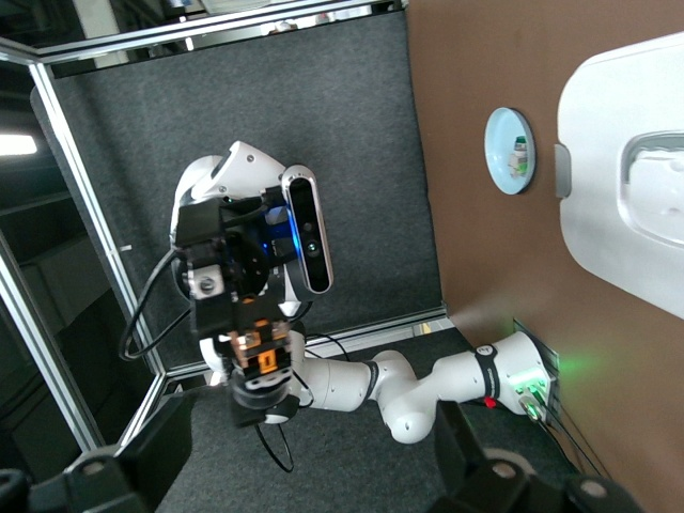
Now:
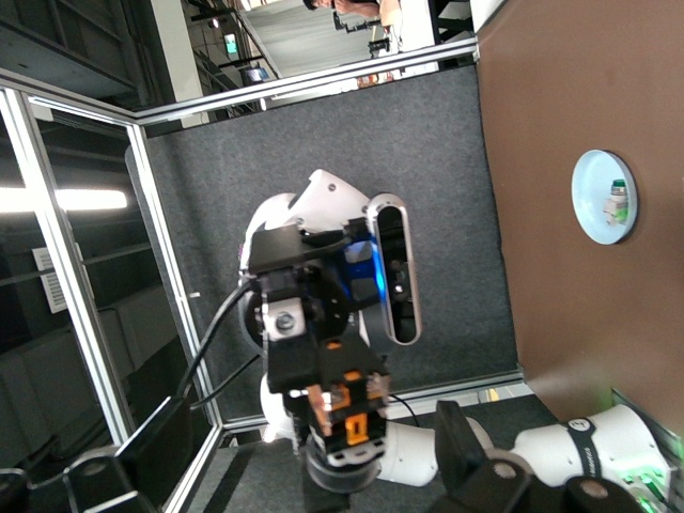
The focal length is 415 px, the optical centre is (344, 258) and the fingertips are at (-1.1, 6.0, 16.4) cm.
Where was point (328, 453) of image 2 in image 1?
[246, 381]
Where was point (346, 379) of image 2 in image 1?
[256, 326]
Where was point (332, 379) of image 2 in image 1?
[246, 326]
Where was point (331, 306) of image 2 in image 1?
[253, 264]
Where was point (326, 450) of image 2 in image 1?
[245, 379]
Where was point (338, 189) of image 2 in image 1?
[256, 160]
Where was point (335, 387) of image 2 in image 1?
[248, 332]
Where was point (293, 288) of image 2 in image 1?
[213, 256]
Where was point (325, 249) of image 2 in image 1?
[244, 217]
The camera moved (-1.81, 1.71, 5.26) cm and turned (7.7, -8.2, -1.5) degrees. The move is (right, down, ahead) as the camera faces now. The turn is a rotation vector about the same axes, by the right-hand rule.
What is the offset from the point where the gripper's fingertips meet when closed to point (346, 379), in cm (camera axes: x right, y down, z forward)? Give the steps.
Match in image 1: (256, 326)
Lens distortion: small
With the camera's turn undone = (256, 326) rotated by (-7.7, 8.2, 1.5) degrees = (312, 381)
Parallax in x = 312 - 346 = -34 px
Pixels from centre = 312 - 344 = -32 px
Depth = (focal length · move right - pixels from centre · move ahead) / parallax = (415 · (-1.81) - (-32) · 5.26) / (-34) = (-751.15 - (-168.32)) / (-34) = -582.83 / (-34) = 17.1 cm
Right of the camera = (x - centre x) · depth / focal length = (346 - 344) · 17.1 / 415 = 0.1 cm
Down from the camera = (y - centre y) · depth / focal length = (379 - 258) · 17.1 / 415 = 5.0 cm
Offset = (right, down, depth) - fingertips = (0.1, 5.0, 17.1) - (-1.1, 6.0, 16.4) = (1.2, -1.0, 0.7) cm
Between the fingers? maybe
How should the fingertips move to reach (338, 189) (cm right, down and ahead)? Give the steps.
Match in image 1: (256, 160)
Lens distortion: small
With the camera's turn undone = (256, 160) rotated by (-7.7, 8.2, 1.5) degrees = (320, 217)
Parallax in y = 217 - 189 = 28 px
Pixels from centre = 217 - 258 = -41 px
Depth = (focal length · move down - pixels from centre · move ahead) / parallax = (415 · 1.71 - (-41) · 5.26) / 28 = (709.65 - (-215.66)) / 28 = 925.31 / 28 = 33.0 cm
Right of the camera = (x - centre x) · depth / focal length = (338 - 344) · 33.0 / 415 = -0.5 cm
Down from the camera = (y - centre y) · depth / focal length = (189 - 258) · 33.0 / 415 = -5.5 cm
Offset = (right, down, depth) - fingertips = (-0.5, -5.5, 33.0) - (-1.1, 6.0, 16.4) = (0.6, -11.5, 16.6) cm
Between the fingers? no
